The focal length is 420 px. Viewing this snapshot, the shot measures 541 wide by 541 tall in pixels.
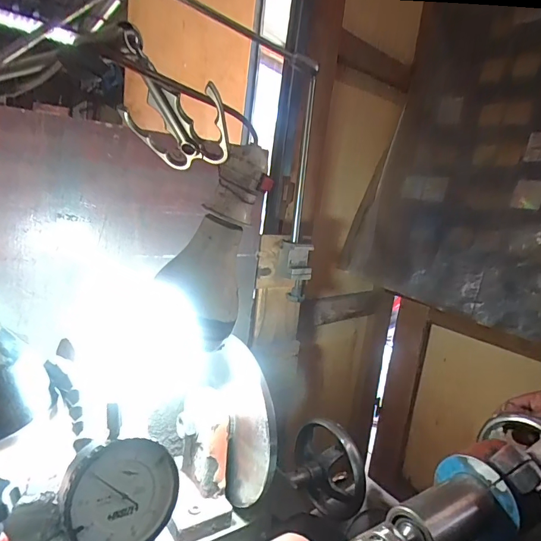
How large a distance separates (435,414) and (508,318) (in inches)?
22.59

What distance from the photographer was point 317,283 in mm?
1160

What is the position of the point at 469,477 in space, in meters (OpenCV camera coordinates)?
(0.188, 0.195, 0.395)

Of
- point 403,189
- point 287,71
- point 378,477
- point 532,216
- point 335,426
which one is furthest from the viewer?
point 378,477

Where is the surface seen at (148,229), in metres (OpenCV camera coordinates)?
(-0.183, -0.062, 0.631)

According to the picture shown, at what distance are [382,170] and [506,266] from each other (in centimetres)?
42.3

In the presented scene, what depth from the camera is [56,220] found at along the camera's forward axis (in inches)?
21.94

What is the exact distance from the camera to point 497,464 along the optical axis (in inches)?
15.10

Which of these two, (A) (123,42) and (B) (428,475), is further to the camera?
(B) (428,475)

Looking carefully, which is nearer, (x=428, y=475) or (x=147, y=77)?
(x=147, y=77)

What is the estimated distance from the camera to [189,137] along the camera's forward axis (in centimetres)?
31.0

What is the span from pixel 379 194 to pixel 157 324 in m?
0.794

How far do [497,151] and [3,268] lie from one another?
1.114 meters

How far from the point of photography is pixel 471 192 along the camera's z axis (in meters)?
1.158

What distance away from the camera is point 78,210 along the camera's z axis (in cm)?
57.2

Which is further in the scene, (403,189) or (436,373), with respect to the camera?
(436,373)

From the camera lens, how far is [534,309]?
35.71 inches

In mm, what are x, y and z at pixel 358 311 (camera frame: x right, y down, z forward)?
(267, 124, 1274)

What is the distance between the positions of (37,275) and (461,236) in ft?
2.972

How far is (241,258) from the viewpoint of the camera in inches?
29.27

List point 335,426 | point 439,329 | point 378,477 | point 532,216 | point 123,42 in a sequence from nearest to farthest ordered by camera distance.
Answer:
point 123,42 < point 335,426 < point 532,216 < point 439,329 < point 378,477

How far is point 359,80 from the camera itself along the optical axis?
1055 mm

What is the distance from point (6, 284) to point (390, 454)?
4.275 ft
